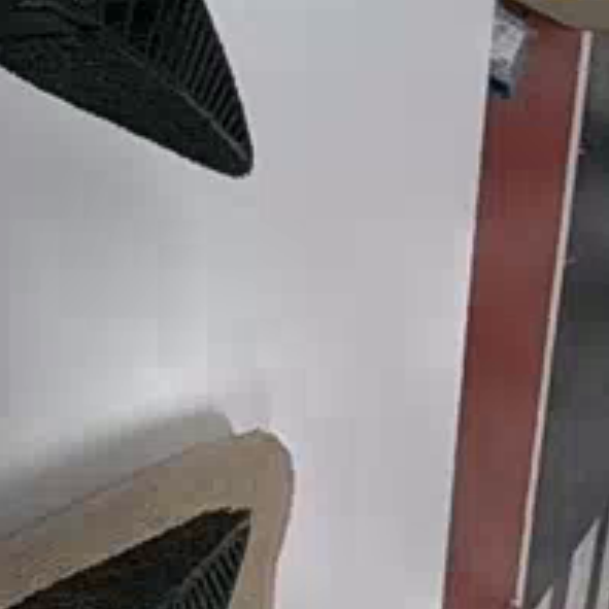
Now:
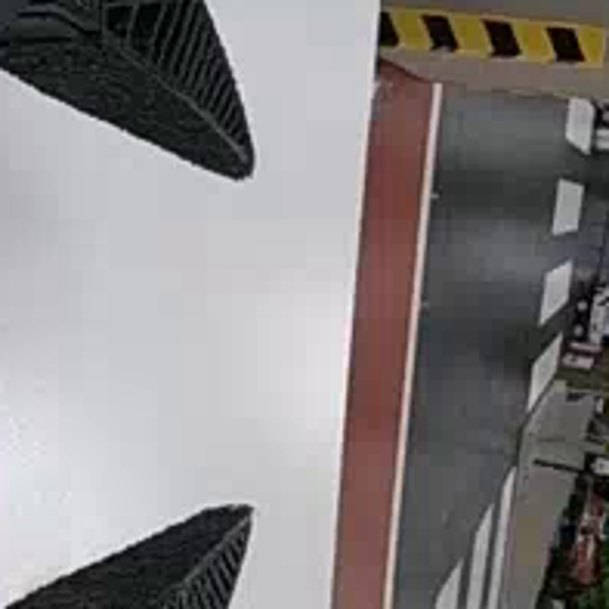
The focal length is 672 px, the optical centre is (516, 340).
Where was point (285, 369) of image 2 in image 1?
[400, 299]
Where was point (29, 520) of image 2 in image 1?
[147, 420]
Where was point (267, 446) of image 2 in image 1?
[381, 375]
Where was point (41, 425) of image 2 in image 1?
[155, 330]
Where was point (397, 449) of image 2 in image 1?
[537, 405]
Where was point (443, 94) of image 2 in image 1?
[592, 43]
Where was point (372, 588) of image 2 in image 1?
[510, 537]
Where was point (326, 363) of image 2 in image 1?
[443, 297]
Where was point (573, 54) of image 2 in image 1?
out of view
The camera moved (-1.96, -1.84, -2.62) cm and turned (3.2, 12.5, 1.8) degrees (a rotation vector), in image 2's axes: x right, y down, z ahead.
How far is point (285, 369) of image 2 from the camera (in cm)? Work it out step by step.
Same point in image 1: (400, 299)
Lens distortion: small
Corrected for the turn = (400, 299) rotated by (-3.2, -12.5, -1.8) degrees = (240, 342)
Disparity in x = 240 - 285 = -45 px
Pixels from centre = 240 - 516 = -276 px
Depth = (focal length * move right - pixels from centre * move ahead) / disparity = (672 * (-1.96) - (-276) * (-2.62)) / (-45) = (-1317.12 - 723.12) / (-45) = -2040.24 / (-45) = 45.3 cm
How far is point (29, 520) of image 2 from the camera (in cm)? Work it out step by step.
Same point in image 1: (147, 420)
Lens distortion: too large to triangulate
Estimated depth ≈ 28.0 cm
